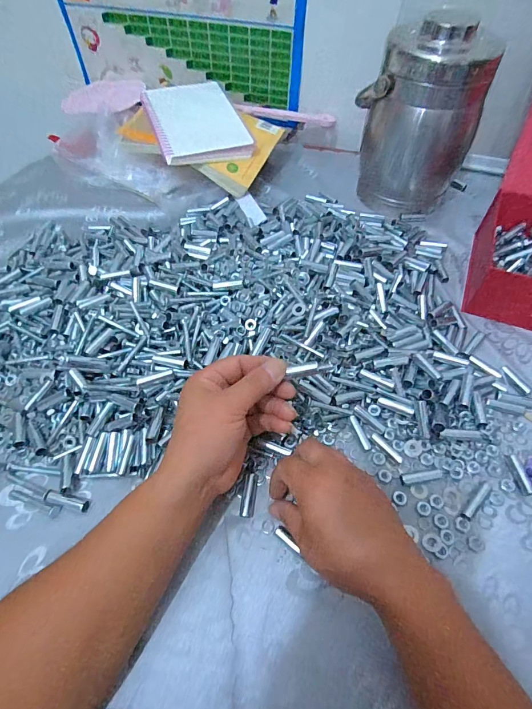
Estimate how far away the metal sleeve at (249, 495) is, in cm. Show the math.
Endpoints: (252, 472), (245, 518)
Real size ≈ 4.5 cm
Size in the image = √((252 − 245)² + (518 − 472)²) = 47 px
Focal length ≈ 370 px
Depth = focal length × real size ÷ size in the image = 370 × 4.5 ÷ 47 = 35.4 cm
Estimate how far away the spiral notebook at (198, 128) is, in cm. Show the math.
Endpoints: (142, 93), (253, 151)
Real size ≈ 21.5 cm
Size in the image = √((253 − 142)² + (151 − 93)²) = 125 px
Depth = focal length × real size ÷ size in the image = 370 × 21.5 ÷ 125 = 63.6 cm
